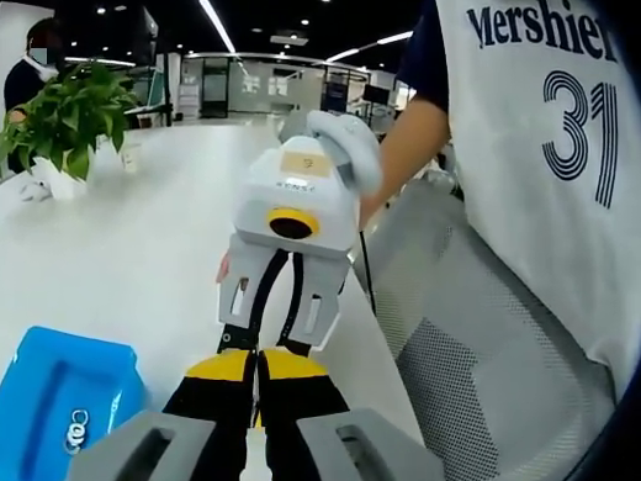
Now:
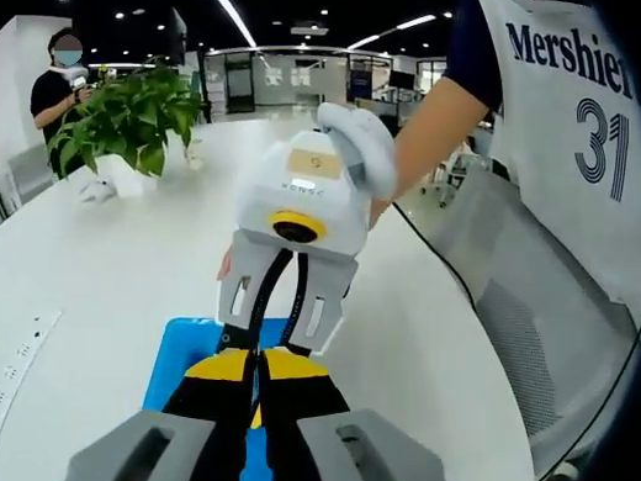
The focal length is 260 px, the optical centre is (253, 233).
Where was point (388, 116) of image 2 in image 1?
hidden
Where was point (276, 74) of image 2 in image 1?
[253, 82]
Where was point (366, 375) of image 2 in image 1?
hidden
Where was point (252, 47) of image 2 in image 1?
[230, 53]
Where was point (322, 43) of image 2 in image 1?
[301, 54]
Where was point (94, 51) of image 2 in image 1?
[74, 44]
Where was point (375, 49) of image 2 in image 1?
[353, 63]
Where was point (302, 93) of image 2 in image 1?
[277, 102]
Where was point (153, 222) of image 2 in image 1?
[71, 227]
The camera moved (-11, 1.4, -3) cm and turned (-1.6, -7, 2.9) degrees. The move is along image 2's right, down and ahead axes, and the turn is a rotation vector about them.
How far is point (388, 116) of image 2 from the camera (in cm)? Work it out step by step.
Match in image 1: hidden, so can't triangulate
Depth by eye ≈ 414.5 cm
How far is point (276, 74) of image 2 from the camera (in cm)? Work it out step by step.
Match in image 1: (253, 82)
Lens distortion: too large to triangulate
Depth by eye ≈ 523.5 cm
